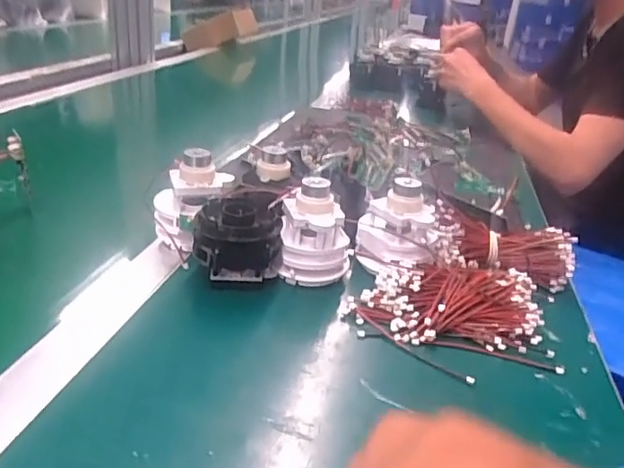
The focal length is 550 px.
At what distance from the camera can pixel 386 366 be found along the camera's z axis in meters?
0.379

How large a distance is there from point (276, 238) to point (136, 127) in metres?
1.107

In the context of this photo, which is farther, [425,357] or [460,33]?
[460,33]

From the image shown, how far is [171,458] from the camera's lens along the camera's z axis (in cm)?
29.2

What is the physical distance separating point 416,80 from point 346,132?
0.622m

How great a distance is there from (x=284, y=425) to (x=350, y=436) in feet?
0.125

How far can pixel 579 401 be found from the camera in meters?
0.371

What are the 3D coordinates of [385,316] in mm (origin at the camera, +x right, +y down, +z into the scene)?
(57, 64, 427)

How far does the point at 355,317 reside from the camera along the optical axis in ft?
1.387

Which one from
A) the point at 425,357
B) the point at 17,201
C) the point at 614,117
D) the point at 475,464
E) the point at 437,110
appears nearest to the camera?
the point at 475,464

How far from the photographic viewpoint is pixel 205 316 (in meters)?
0.412

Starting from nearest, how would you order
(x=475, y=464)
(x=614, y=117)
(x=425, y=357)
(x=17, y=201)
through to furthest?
(x=475, y=464), (x=425, y=357), (x=17, y=201), (x=614, y=117)

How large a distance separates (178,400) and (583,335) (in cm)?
31.5

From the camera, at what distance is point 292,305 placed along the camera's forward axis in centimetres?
44.7

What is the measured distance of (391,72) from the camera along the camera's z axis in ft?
4.274

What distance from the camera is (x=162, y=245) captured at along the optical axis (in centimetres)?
49.7

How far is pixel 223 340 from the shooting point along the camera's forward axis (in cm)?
38.9

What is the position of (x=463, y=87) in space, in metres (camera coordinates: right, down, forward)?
(0.276, -0.266, 1.001)

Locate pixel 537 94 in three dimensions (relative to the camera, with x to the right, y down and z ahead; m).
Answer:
(0.512, -0.316, 1.251)

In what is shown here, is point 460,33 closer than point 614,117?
No

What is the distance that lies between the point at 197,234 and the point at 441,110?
2.845 ft

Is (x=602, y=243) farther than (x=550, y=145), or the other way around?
(x=602, y=243)

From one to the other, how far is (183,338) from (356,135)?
49.9 cm
